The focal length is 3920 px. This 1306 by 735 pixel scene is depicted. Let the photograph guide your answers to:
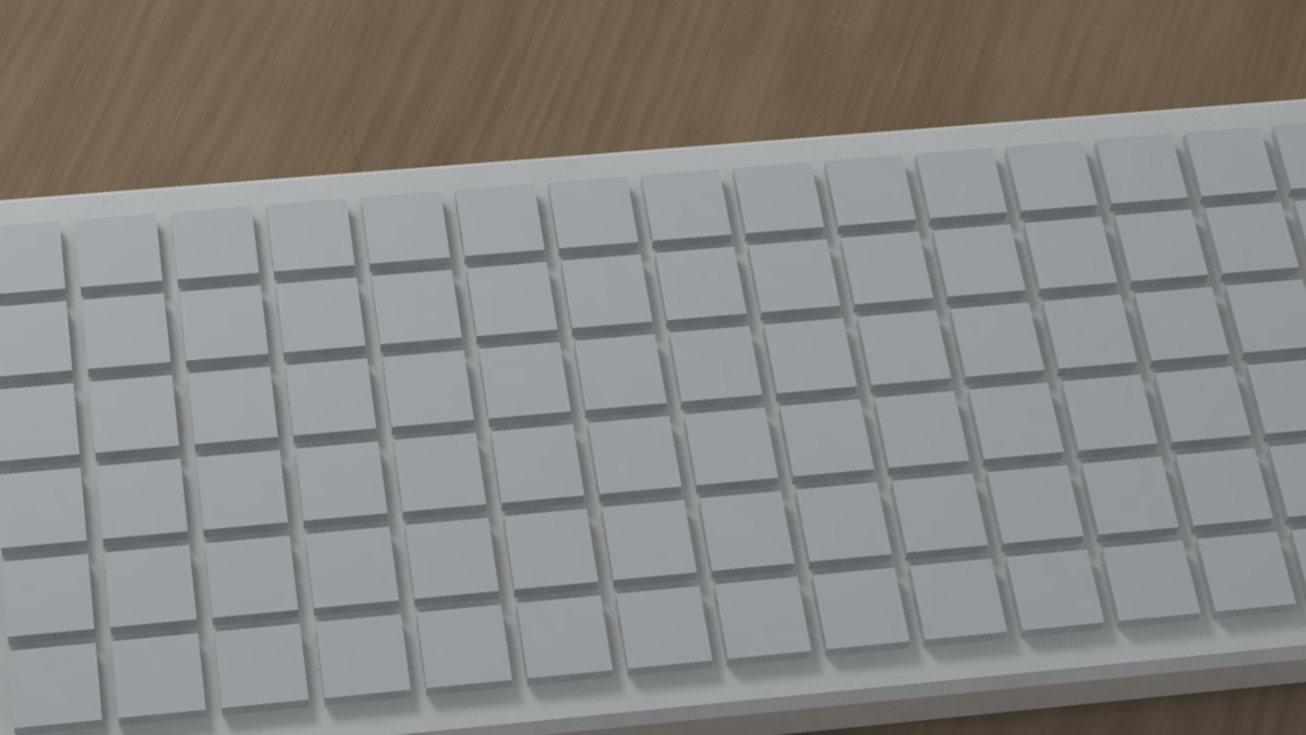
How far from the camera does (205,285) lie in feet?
2.545

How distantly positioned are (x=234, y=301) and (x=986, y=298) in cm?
15.0

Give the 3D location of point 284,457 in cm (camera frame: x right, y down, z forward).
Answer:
(-7.1, 1.7, 75.6)

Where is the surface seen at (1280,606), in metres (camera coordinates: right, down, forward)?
(0.121, 0.046, 0.754)

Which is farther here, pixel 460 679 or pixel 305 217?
pixel 305 217

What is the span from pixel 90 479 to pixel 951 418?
168mm

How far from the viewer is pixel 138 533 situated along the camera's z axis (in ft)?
2.433

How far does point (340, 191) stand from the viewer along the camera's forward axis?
0.790 meters

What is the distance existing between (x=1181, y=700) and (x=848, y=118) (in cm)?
14.8

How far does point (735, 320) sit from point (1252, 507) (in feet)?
0.355

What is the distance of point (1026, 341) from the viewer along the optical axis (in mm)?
780

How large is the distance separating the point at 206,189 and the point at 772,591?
0.471 feet

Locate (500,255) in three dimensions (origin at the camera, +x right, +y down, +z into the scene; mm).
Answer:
(-30, -22, 782)

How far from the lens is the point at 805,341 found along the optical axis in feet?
2.547

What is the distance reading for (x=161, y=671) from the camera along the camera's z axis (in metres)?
0.727

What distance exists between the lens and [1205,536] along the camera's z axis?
0.763 metres

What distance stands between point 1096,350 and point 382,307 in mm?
142

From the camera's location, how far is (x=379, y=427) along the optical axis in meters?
0.762

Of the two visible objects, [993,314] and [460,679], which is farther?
[993,314]

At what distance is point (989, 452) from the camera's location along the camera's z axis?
2.513ft
